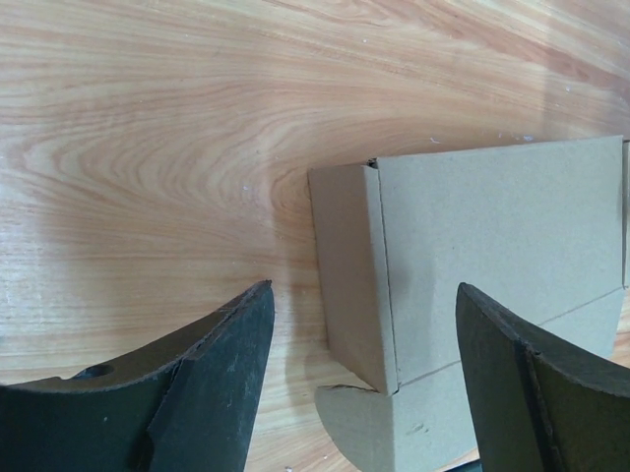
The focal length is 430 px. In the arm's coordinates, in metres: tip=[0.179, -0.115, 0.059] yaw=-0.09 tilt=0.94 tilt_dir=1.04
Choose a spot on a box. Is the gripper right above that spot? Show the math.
Box: pixel (500, 218)
Going straight down, the gripper lands at: (301, 269)
Gap right in the image ≈ 0.074 m
Gap up in the image ≈ 0.025 m
Image right, in the arm's axes = (cos(yaw), sin(yaw)) = (cos(-0.09), sin(-0.09)) = (0.996, -0.090)
Image up, in the arm's axes = (-sin(yaw), cos(yaw)) = (0.090, 0.996)
Move = gap right × image right + gap up × image up = 0.074 × (0.996, -0.090) + 0.025 × (0.090, 0.996) = (0.076, 0.018) m
Target = tip + move = (0.179, -0.115) + (0.076, 0.018) = (0.255, -0.097) m
Length of the move = √(0.076² + 0.018²) = 0.078 m
Lined up (within 0.02 m)? 0.078 ≥ 0.02, so no
